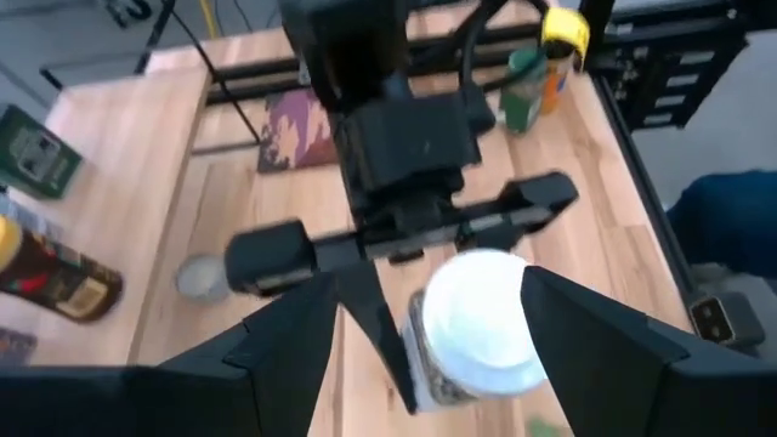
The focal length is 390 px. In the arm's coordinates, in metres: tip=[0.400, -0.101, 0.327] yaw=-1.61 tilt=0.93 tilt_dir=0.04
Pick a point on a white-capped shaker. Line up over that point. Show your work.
White-capped shaker: at (476, 327)
Spot straight below the gripper: (429, 308)
Gap right in the picture ≈ 0.014 m
Gap up in the picture ≈ -0.005 m
Picture right, in the arm's axes = (cos(yaw), sin(yaw)) = (cos(-1.61), sin(-1.61)) = (-0.039, -0.999)
Picture up, in the arm's axes = (-sin(yaw), cos(yaw)) = (0.999, -0.039)
Move = gap right · picture right + gap up · picture up = 0.014 · (-0.039, -0.999) + (-0.005) · (0.999, -0.039) = (-0.006, -0.014) m
Target = tip + move = (0.400, -0.101) + (-0.006, -0.014) = (0.394, -0.115) m
Length of the move = √((-0.006)² + (-0.014)²) = 0.015 m
Lined up to begin with (within 0.02 m)? 0.015 < 0.02, so yes
